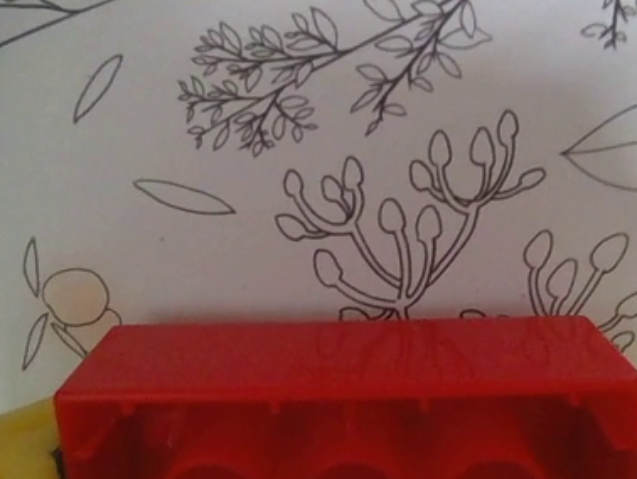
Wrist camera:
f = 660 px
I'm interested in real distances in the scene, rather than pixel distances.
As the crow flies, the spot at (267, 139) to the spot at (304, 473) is 1.6 inches.
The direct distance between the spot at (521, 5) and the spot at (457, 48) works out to 0.4 inches.
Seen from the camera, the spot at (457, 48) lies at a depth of 3.3 inches.
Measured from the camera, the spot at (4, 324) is 3.8 inches away.
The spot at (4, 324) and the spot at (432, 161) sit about 2.6 inches from each other.
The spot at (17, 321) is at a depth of 3.8 inches.
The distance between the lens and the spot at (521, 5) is 3.2 inches.
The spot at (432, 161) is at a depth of 3.4 inches.
